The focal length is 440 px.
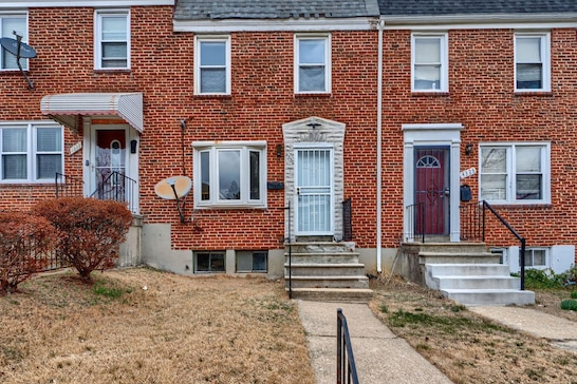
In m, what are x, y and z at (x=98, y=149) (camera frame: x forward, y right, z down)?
(10.42, -4.52, -1.02)

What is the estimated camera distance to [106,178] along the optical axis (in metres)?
10.3

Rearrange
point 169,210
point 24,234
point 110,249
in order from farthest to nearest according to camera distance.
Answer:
point 169,210 → point 110,249 → point 24,234

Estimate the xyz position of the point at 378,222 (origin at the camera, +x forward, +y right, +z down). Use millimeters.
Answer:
(10228, 2089, 697)

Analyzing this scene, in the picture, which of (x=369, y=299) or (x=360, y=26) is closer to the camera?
(x=369, y=299)

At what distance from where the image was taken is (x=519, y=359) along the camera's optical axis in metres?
4.70

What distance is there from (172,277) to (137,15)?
6.13 meters

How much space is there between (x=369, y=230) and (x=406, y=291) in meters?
2.03

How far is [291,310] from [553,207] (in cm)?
729

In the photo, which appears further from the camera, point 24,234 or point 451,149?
point 451,149

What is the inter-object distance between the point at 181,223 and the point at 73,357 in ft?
20.2

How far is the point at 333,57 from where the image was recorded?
10.4 meters

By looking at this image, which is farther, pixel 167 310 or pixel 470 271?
pixel 470 271

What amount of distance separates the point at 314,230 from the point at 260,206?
4.49 ft

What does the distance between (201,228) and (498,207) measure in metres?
6.89

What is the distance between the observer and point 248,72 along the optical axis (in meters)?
10.3

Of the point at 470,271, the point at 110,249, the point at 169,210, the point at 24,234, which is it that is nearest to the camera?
the point at 24,234

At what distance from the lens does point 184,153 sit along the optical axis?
1022cm

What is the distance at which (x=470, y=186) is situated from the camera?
10285mm

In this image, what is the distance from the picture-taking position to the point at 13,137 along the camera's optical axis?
33.6 feet

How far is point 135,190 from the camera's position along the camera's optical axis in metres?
10.2

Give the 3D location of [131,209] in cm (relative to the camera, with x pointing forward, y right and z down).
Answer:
(1012, -363, 40)

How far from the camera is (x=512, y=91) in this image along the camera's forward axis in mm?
10354
